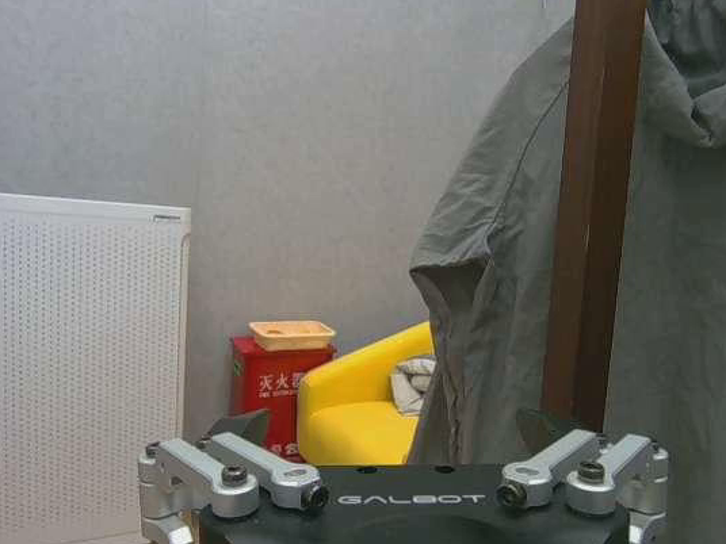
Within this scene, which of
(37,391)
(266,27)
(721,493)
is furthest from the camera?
(266,27)

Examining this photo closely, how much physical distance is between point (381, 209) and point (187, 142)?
2.657 ft

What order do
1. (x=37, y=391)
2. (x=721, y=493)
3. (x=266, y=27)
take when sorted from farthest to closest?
(x=266, y=27) > (x=37, y=391) > (x=721, y=493)

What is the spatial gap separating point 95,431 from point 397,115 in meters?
1.619

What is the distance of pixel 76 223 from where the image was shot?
4.745 ft

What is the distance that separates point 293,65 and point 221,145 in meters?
0.413

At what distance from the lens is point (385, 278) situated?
2.315m

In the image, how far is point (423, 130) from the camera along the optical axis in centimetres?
231.8

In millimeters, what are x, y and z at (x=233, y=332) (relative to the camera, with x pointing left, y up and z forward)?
(501, -235, 2063)

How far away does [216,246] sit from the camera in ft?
6.556

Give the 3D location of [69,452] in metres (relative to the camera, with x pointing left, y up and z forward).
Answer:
(0.839, -0.518, 1.498)

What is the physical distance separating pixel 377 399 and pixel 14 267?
1256 mm

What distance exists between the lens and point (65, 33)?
1.716 meters

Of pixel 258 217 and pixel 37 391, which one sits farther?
pixel 258 217

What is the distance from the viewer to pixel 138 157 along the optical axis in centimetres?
184.9

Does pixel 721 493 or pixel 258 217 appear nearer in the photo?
pixel 721 493

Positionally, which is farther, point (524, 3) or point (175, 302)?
point (524, 3)

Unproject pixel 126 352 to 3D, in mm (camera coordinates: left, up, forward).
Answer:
(686, -235, 1539)

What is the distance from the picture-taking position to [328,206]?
2.171 metres

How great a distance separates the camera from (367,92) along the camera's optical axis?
218.6 cm

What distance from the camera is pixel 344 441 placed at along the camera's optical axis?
174.7 cm

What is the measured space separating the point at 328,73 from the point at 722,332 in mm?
1976

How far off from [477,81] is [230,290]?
1.412 metres
